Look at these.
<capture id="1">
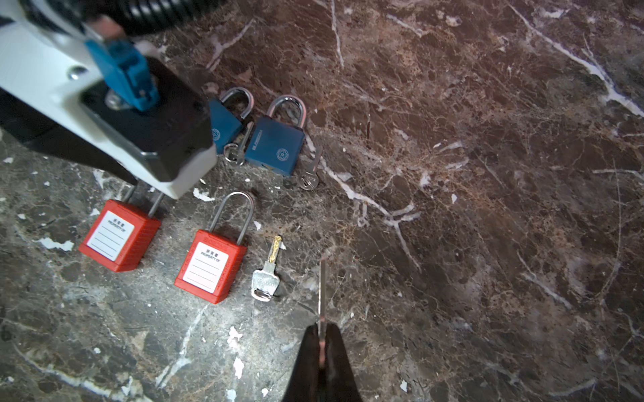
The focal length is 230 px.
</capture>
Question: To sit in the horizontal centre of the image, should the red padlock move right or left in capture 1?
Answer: Right.

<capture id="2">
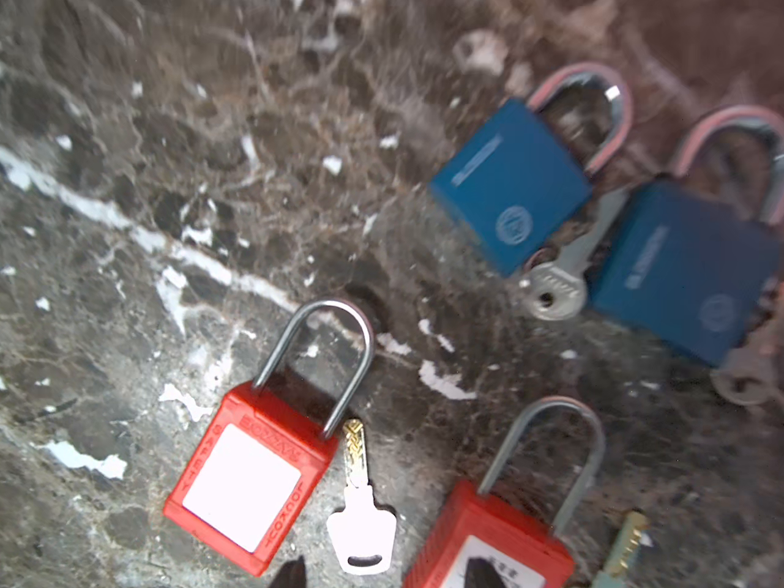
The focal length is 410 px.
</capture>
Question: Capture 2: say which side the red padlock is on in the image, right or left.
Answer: Left.

